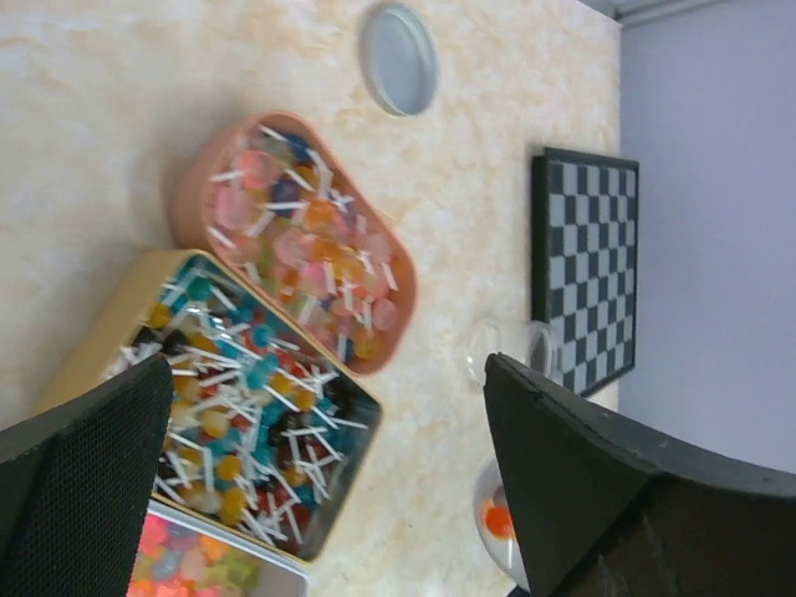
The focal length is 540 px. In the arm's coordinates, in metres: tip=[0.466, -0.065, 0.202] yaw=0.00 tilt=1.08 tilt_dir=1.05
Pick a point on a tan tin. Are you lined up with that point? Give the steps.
Tan tin: pixel (85, 361)
Spot straight below the gripper: (127, 339)
Error right in the picture ≈ -0.012 m
Error up in the picture ≈ -0.011 m
Picture right, in the arm's axes = (cos(yaw), sin(yaw)) = (cos(0.00), sin(0.00)) = (1.000, 0.000)
Picture up, in the arm's axes = (-sin(yaw), cos(yaw)) = (0.000, 1.000)
Move = error right × picture right + error up × picture up = -0.012 × (1.000, 0.000) + (-0.011) × (0.000, 1.000) = (-0.012, -0.011) m
New position = tip + move = (0.466, -0.065) + (-0.012, -0.011) = (0.454, -0.076) m
Distance to move = √((-0.012)² + (-0.011)²) = 0.016 m
Lined up (within 0.02 m)? 0.016 < 0.02, so yes
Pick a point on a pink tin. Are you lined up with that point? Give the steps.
Pink tin: pixel (190, 187)
Spot straight below the gripper: (127, 339)
Error right in the picture ≈ 0.041 m
Error up in the picture ≈ 0.080 m
Picture right, in the arm's axes = (cos(yaw), sin(yaw)) = (cos(0.00), sin(0.00)) = (1.000, 0.000)
Picture up, in the arm's axes = (-sin(yaw), cos(yaw)) = (0.000, 1.000)
Move = error right × picture right + error up × picture up = 0.041 × (1.000, 0.000) + 0.080 × (0.000, 1.000) = (0.041, 0.080) m
New position = tip + move = (0.466, -0.065) + (0.041, 0.080) = (0.507, 0.015) m
Distance to move = √(0.041² + 0.080²) = 0.090 m
Lined up (within 0.02 m)? 0.090 ≥ 0.02, so no
